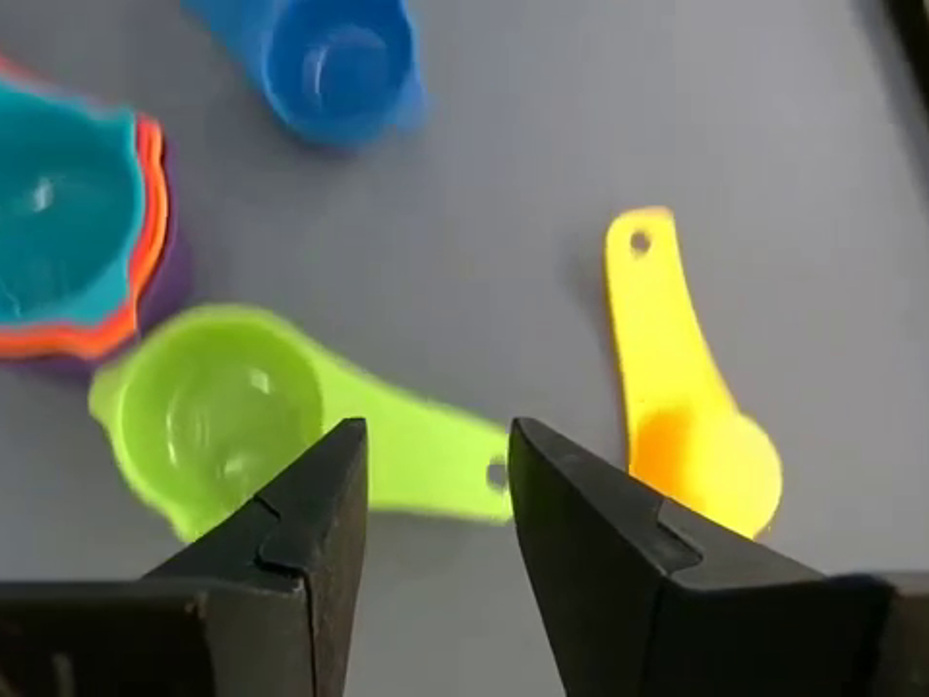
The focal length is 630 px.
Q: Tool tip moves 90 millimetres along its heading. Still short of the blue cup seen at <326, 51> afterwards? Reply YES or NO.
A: YES
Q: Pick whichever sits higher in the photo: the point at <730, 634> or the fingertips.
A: the fingertips
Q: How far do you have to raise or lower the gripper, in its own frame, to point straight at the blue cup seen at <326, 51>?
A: up: 78 millimetres
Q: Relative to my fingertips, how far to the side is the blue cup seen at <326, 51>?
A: left: 38 millimetres
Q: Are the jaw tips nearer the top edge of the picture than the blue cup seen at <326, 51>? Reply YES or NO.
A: NO
